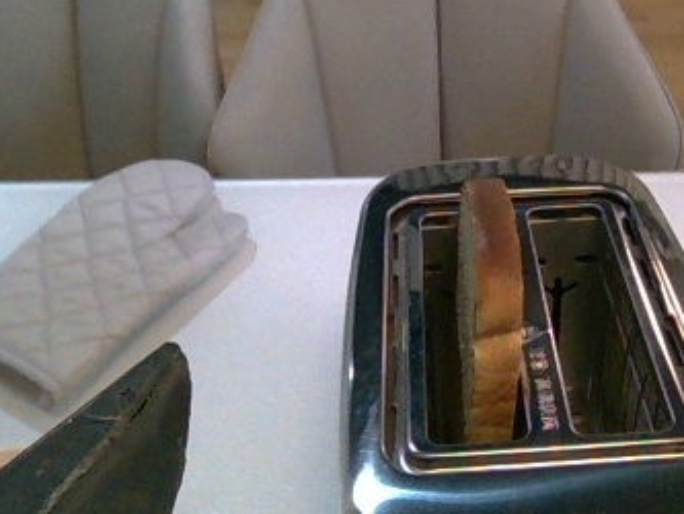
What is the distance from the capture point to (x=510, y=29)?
899 millimetres

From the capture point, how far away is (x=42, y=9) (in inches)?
39.60

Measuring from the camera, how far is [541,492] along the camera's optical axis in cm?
28.0

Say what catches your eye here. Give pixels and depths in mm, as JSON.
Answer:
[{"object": "silver perforated metal toaster", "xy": [551, 512], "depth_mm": 273}]

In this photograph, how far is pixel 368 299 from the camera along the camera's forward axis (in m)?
0.37

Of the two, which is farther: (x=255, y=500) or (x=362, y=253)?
(x=255, y=500)

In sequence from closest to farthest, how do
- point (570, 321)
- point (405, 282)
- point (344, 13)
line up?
point (405, 282) → point (570, 321) → point (344, 13)

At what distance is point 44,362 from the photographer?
0.59 metres

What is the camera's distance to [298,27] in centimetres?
89.1

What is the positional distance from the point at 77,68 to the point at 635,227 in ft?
2.69

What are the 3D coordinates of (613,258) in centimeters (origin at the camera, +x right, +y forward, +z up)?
(13.1, 38.3, -0.1)

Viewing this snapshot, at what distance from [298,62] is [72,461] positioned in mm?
843

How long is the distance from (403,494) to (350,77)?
0.70m

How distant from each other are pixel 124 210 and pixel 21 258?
9.1 cm

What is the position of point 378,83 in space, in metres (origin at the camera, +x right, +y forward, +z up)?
(0.043, 0.930, 0.199)

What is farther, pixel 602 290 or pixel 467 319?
pixel 602 290

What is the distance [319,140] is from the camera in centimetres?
92.0

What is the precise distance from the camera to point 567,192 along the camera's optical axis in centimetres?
41.2
